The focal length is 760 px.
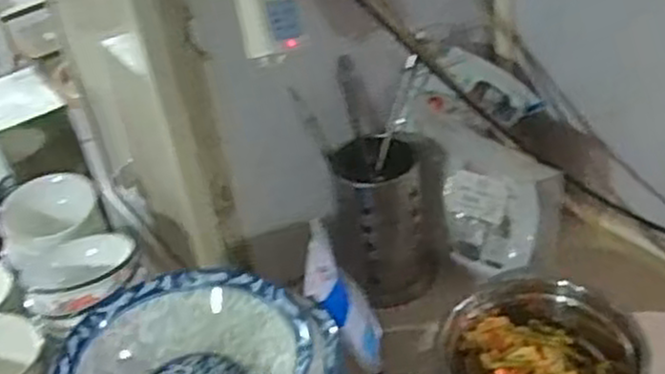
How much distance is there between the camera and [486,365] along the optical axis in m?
0.752

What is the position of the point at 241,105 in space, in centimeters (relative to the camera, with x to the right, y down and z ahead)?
(-9.1, -8.3, 77.4)

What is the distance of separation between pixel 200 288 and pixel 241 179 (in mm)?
167

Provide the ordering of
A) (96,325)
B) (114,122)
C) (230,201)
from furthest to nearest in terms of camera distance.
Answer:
(114,122), (230,201), (96,325)

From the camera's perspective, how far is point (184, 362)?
26.91 inches

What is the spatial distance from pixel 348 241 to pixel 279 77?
8.24 inches

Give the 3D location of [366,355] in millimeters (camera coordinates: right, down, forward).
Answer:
(35, 169, 770)

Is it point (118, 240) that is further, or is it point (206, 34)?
point (118, 240)

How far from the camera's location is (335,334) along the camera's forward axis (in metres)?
0.726

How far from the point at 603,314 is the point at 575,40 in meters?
0.343

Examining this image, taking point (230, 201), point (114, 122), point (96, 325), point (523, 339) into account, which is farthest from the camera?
point (114, 122)

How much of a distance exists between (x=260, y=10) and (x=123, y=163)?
469 mm

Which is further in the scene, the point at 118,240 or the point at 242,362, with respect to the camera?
the point at 118,240

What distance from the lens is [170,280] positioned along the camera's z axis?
70.3cm

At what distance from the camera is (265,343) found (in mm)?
678

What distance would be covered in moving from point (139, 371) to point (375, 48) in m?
0.432

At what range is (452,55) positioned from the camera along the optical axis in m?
0.877

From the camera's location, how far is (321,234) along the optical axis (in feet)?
2.510

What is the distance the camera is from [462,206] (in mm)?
876

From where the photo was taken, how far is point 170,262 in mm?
982

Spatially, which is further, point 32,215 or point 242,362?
point 32,215

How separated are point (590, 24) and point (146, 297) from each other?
58.2 centimetres

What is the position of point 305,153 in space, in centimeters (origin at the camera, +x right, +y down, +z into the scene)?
(-2.8, -3.7, 81.7)
